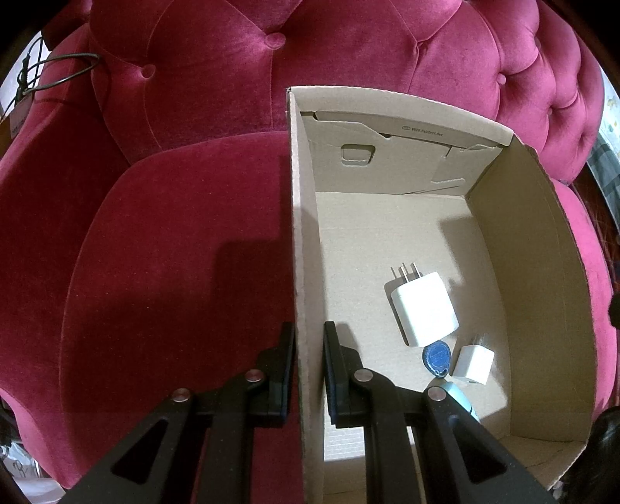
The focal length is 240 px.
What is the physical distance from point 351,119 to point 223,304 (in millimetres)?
181

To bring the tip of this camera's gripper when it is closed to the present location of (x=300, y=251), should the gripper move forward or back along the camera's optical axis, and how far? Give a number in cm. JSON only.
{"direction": "back", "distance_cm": 4.5}

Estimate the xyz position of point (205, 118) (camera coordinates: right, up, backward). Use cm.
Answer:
(-14.2, 21.5, -27.4)

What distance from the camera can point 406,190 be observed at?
22.8cm

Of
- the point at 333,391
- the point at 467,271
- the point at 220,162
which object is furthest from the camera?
the point at 220,162

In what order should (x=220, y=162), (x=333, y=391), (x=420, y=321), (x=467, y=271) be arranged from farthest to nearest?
(x=220, y=162)
(x=467, y=271)
(x=420, y=321)
(x=333, y=391)

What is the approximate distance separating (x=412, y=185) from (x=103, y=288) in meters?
0.355

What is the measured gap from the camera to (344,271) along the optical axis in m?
0.202

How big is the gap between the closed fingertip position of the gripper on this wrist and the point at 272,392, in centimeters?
6.1

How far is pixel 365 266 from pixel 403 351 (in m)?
0.080

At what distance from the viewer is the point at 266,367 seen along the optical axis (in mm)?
81

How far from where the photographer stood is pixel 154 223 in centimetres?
23.2

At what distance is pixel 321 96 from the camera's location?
136 millimetres

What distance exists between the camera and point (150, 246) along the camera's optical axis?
0.219 m

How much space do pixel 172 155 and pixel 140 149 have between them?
0.272 feet

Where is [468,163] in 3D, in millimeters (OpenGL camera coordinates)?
(168, 106, -186)

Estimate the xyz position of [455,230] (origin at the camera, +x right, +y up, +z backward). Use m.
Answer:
(0.162, 0.040, -0.219)

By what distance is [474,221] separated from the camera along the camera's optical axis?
0.223 meters

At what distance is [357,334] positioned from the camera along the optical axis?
181 millimetres

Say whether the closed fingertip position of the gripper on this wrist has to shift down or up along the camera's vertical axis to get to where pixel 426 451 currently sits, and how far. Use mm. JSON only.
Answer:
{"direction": "down", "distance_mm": 22}

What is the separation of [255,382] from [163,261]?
0.630 feet

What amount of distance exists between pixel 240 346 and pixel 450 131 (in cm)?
25.3

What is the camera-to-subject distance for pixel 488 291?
19.2cm

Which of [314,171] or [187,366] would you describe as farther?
[314,171]

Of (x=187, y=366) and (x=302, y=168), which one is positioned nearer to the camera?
(x=302, y=168)

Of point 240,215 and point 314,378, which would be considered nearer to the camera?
point 314,378

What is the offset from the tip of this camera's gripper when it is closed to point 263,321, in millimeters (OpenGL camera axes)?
(-32, -9, -56)
